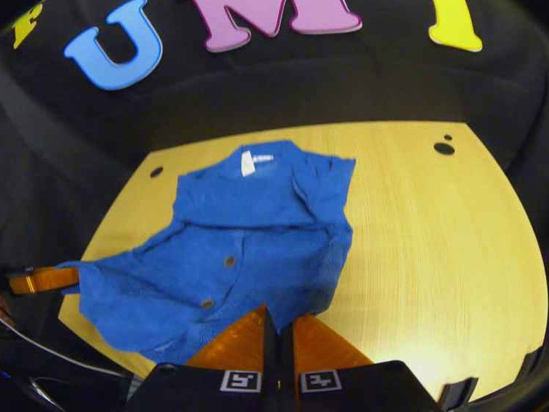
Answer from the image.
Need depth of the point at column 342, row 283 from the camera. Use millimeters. About 327 mm.
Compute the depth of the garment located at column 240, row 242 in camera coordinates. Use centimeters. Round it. About 41 cm.
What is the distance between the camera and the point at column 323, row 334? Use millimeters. 102 mm or so.
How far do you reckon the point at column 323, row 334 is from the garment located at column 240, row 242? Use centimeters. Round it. Roughly 32 cm in a straight line.
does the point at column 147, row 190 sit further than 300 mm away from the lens yes
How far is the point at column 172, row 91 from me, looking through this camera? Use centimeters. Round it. I'd estimate 56 cm.
